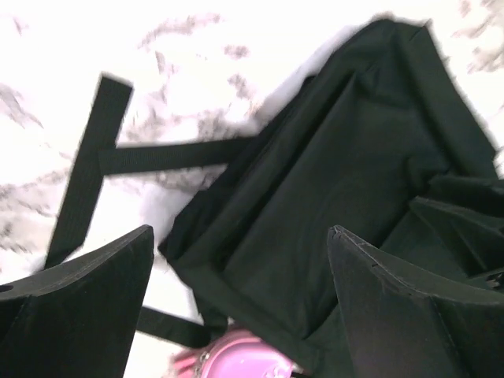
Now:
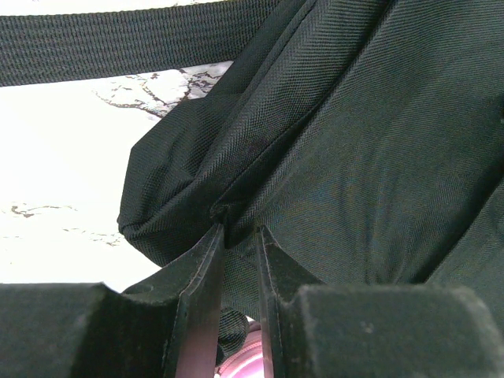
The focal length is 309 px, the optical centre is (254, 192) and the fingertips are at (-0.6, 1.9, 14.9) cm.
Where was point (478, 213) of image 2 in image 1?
[382, 244]
